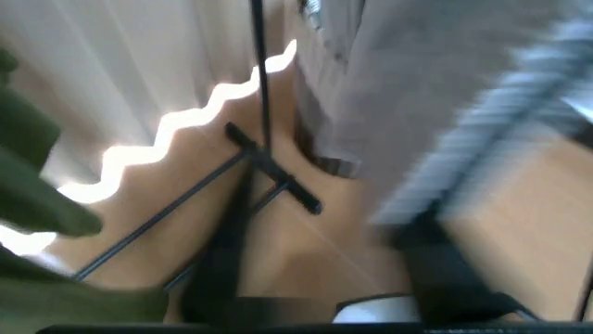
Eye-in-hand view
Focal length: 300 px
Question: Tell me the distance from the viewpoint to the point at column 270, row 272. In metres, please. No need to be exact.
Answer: 0.78 metres.

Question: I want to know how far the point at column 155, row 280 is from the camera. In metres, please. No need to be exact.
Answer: 0.75 metres.

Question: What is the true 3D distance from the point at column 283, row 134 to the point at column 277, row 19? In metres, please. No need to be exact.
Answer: 0.34 metres.

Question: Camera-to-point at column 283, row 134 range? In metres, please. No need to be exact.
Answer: 0.99 metres.

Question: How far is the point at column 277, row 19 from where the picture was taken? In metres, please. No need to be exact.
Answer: 0.87 metres.

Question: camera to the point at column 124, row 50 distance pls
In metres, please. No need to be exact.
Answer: 0.63 metres.

